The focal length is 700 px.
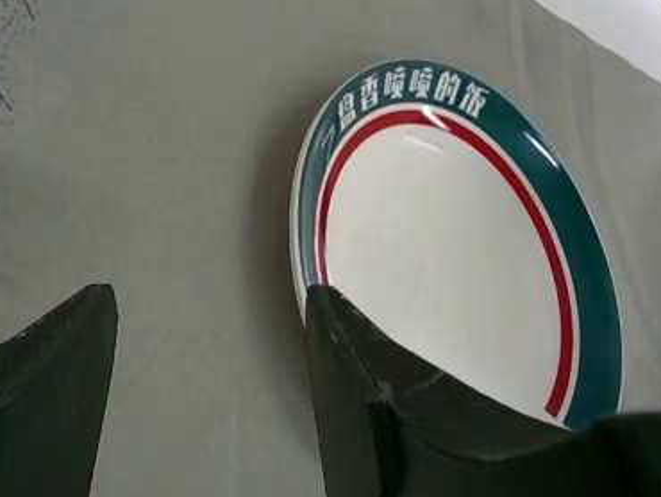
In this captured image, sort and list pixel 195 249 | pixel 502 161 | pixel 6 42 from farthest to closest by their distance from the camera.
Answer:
1. pixel 502 161
2. pixel 195 249
3. pixel 6 42

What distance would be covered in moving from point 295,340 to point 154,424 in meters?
0.064

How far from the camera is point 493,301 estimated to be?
33.4 cm

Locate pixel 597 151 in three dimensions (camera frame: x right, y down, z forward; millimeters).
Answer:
(157, -58, 432)

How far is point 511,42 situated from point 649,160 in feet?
0.442

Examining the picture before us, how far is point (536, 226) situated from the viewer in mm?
367

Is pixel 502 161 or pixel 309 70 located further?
pixel 502 161

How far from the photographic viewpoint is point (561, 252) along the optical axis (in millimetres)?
368

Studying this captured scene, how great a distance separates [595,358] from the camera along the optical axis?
0.353m

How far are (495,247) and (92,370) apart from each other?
0.834ft

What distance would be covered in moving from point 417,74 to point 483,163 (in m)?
0.060

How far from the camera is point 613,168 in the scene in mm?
440

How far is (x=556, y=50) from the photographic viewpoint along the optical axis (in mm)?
422

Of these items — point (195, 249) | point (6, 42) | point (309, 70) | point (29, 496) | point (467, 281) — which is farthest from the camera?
point (467, 281)

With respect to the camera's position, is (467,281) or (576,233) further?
(576,233)

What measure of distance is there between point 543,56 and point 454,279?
0.168 metres

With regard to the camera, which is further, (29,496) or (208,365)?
(208,365)

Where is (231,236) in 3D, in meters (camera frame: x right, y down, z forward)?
(-0.037, -0.004, 0.253)

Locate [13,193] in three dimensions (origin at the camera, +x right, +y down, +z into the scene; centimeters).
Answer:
(-9.6, -1.6, 20.1)

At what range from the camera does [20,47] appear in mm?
213

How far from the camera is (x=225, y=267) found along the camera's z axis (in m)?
0.248

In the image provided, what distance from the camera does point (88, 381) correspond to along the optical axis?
0.122 metres

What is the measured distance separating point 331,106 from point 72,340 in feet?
0.620
